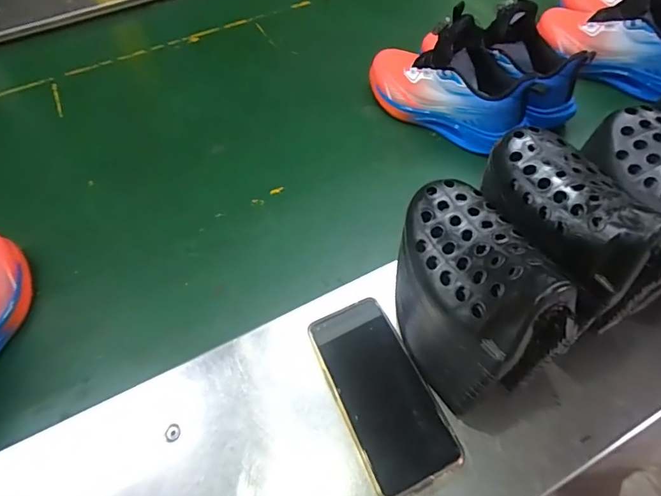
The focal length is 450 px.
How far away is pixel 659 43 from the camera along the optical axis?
1.958ft

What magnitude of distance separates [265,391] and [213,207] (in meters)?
0.262

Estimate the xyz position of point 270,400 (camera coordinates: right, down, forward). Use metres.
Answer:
(-0.052, 0.132, 0.416)

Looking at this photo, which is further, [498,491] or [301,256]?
[301,256]

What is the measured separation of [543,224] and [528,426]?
0.180 m

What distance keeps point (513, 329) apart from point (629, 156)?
0.726ft

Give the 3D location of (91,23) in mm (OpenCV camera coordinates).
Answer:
(-530, -499, 977)

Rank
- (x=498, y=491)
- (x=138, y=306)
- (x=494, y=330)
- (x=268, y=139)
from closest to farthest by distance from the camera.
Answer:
(x=494, y=330) → (x=498, y=491) → (x=138, y=306) → (x=268, y=139)

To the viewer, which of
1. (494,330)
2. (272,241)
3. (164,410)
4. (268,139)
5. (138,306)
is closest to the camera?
(494,330)

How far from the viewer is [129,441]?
1.344 ft

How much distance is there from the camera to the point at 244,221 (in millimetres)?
580

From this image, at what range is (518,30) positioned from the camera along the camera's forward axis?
1.926ft

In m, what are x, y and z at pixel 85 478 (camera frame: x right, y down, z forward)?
(-0.201, 0.187, 0.400)

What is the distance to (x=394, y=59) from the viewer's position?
0.650m

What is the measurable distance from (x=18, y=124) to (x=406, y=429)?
37.13 inches

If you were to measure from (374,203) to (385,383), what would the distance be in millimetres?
254

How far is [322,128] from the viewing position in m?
0.674

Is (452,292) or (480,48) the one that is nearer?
(452,292)

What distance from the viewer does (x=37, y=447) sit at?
1.361 feet

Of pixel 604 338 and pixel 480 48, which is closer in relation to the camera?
pixel 604 338

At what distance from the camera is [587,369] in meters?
0.419

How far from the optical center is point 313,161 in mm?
627

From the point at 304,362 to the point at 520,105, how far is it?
41.0 cm
